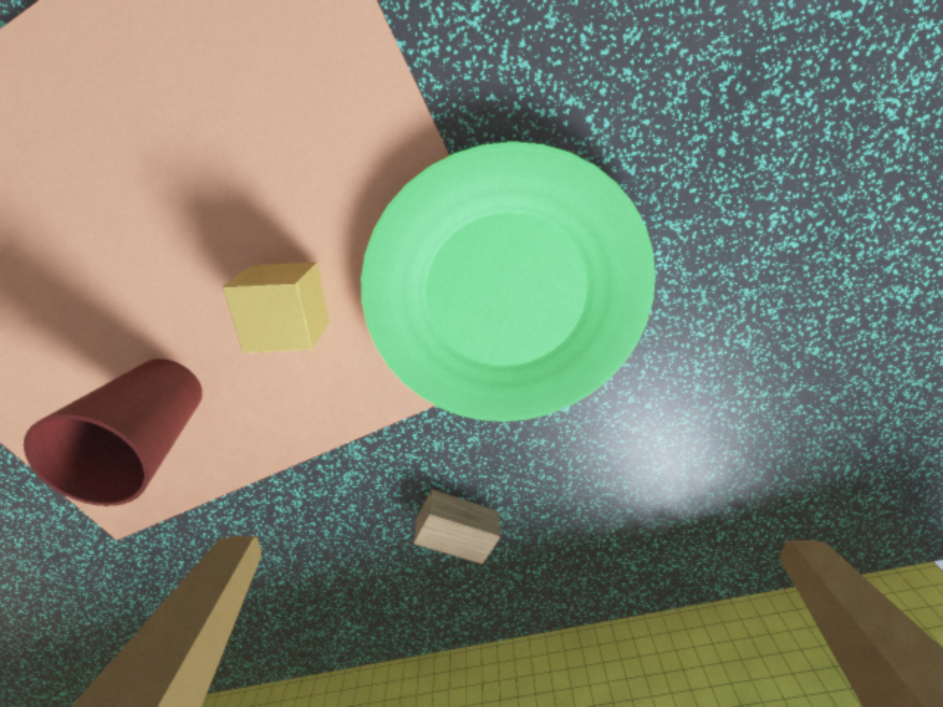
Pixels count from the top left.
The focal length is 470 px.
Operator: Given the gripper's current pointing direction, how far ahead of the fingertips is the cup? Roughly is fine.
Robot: The cup lies ahead of the gripper tips, along the gripper axis, by 0.19 m.
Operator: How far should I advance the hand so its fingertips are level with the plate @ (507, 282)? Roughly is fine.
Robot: Along the tool axis, the plate sits beyond the tool tip by 0.26 m.
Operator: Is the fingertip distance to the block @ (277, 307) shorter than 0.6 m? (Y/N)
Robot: Y
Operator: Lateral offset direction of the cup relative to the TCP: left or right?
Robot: Relative to the end effector, the cup falls on the left.
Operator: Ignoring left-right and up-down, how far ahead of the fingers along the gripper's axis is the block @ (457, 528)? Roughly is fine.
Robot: The fingertips would come level with the block @ (457, 528) after a forward move of 0.23 m.
